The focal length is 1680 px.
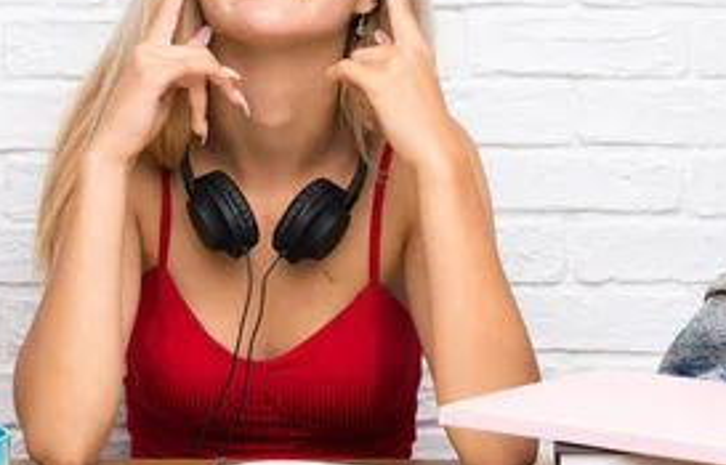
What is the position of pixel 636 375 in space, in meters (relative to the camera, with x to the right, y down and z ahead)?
(0.22, 0.11, 1.36)

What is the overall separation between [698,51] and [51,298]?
0.95 meters

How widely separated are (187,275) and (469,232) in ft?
1.28

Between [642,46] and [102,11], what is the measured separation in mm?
702

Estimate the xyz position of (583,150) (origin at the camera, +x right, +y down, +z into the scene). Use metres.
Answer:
(0.29, -0.11, 2.21)

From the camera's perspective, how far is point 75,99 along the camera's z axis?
2017 mm

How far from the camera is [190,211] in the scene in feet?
5.96

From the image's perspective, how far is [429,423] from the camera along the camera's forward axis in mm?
2304

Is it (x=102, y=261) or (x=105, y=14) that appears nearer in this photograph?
(x=102, y=261)

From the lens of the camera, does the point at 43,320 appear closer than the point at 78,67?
Yes

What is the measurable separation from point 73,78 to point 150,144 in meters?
0.25

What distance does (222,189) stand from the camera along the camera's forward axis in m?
1.79

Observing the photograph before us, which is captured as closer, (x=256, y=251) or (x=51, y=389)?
(x=51, y=389)

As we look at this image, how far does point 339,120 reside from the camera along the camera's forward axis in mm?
2042

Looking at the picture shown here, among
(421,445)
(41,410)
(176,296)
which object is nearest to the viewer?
(41,410)

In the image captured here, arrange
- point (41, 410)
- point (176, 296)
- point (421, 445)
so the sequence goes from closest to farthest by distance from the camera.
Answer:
point (41, 410), point (176, 296), point (421, 445)

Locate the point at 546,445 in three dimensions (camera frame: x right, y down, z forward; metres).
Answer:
(0.14, 0.16, 1.26)

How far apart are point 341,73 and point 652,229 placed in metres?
0.64

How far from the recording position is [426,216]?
174 cm

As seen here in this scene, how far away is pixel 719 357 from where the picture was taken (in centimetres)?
135

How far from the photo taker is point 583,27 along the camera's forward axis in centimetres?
219

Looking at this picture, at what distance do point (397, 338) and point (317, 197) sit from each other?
0.78ft

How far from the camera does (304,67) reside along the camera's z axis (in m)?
1.98
